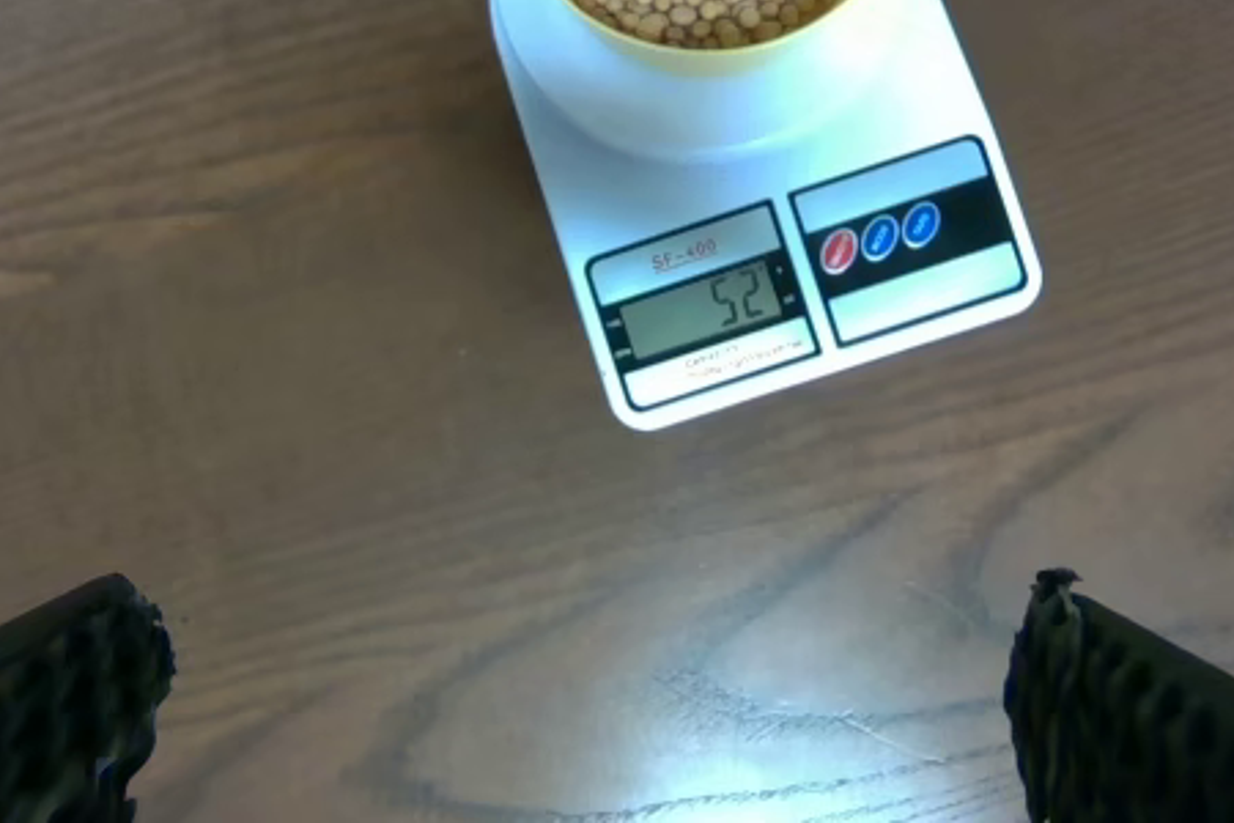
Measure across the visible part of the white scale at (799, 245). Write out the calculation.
Physical span ≈ 15.0 cm
Opposite edges: (542, 183), (960, 51)
Span in pixels = √((960 - 542)² + (183 - 51)²) = 438 px
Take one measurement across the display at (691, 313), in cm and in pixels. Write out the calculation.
Physical span ≈ 5.1 cm
Opposite edges: (628, 335), (771, 287)
Span in pixels = √((771 - 628)² + (335 - 287)²) = 151 px
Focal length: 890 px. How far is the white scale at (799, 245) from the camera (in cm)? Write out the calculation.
Depth = focal length · physical span / span in pixels = 890 · 15.0 / 438 = 30.5 cm
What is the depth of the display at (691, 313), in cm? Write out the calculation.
Depth = focal length · physical span / span in pixels = 890 · 5.1 / 151 = 30.1 cm
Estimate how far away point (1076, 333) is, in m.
0.31
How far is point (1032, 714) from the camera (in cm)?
9.3
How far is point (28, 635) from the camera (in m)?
0.08
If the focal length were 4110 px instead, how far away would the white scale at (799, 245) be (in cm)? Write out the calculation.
Depth = focal length · physical span / span in pixels = 4110 · 15.0 / 438 = 140.8 cm
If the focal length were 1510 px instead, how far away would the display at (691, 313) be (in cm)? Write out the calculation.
Depth = focal length · physical span / span in pixels = 1510 · 5.1 / 151 = 51.0 cm
